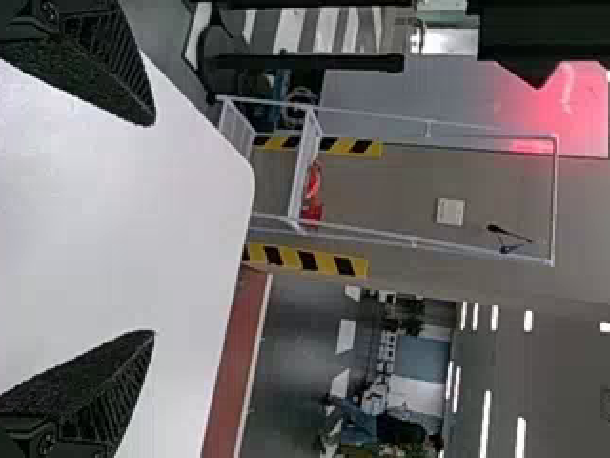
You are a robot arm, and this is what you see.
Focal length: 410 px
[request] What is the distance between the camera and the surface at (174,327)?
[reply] 41.1 cm
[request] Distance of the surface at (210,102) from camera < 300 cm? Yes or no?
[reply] Yes
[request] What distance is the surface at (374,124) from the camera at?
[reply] 220.5 cm
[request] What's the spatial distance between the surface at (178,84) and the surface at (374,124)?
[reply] 101.6 cm
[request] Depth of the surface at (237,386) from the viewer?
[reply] 273.6 cm
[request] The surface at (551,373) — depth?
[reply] 466.8 cm
